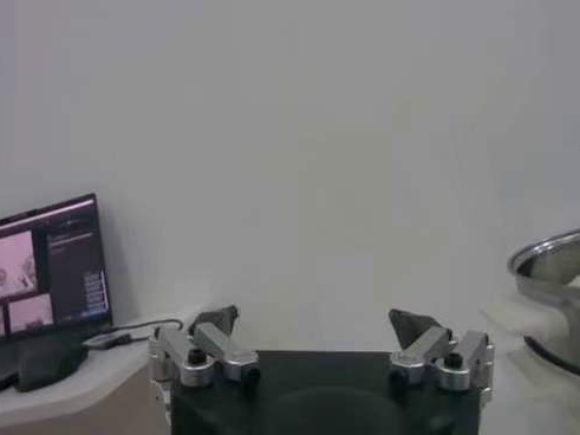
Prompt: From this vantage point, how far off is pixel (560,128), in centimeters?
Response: 60.6 centimeters

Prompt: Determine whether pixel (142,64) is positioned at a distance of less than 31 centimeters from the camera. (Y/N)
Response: N

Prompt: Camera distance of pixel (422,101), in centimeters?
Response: 65.2 centimeters

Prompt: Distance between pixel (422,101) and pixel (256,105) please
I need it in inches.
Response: 11.5 inches

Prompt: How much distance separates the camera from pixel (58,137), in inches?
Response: 31.6 inches

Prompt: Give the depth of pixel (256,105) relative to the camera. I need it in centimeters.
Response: 71.3 centimeters

